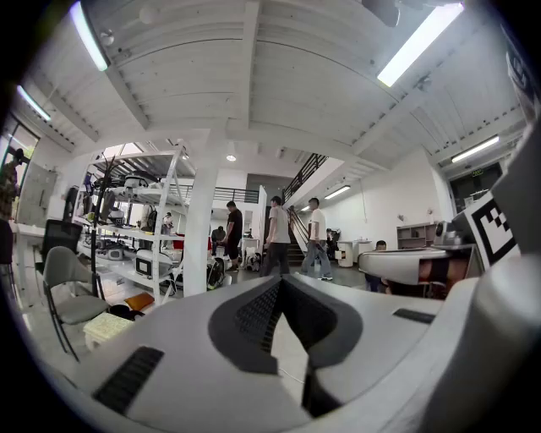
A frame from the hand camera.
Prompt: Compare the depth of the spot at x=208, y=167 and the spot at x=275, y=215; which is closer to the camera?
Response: spot at x=208, y=167

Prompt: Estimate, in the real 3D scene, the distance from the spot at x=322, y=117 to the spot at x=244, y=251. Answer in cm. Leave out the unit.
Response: 313

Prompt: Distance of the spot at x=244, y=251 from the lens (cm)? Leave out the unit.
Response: 306

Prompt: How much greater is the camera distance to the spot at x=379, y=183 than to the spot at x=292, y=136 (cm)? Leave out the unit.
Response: 75

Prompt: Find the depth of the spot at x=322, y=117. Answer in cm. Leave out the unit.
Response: 149

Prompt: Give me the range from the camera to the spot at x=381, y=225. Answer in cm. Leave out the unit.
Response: 243

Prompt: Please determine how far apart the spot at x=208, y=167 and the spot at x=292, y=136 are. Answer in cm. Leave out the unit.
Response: 129

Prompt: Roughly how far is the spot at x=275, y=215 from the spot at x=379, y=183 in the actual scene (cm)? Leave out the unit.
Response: 266

